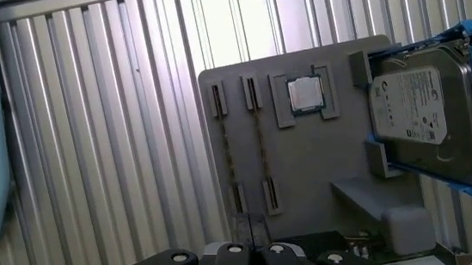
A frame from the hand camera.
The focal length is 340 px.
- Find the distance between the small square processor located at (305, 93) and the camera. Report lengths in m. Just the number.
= 0.347
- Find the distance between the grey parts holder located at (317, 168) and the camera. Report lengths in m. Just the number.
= 0.362
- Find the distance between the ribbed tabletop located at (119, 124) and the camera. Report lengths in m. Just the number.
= 0.368
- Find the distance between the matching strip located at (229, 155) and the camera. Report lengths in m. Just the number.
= 0.360
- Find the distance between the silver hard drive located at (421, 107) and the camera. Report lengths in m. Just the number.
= 0.266
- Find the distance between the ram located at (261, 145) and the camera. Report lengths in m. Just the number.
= 0.359
